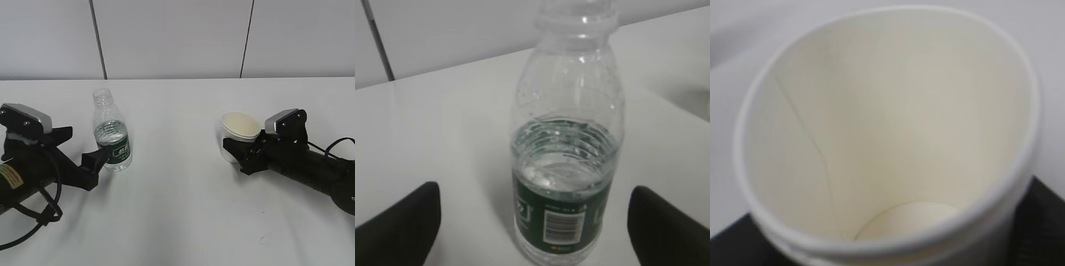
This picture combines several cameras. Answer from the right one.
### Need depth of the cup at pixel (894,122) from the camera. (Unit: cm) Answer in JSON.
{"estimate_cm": 13.4}

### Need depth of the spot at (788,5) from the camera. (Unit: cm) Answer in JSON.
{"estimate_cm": 36.1}

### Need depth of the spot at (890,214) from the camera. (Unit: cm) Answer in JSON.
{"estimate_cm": 16.0}

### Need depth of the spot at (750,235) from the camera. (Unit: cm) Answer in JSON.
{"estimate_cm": 8.2}

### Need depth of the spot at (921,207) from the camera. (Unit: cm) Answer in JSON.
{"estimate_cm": 16.0}

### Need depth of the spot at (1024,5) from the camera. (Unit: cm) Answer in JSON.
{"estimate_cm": 28.4}

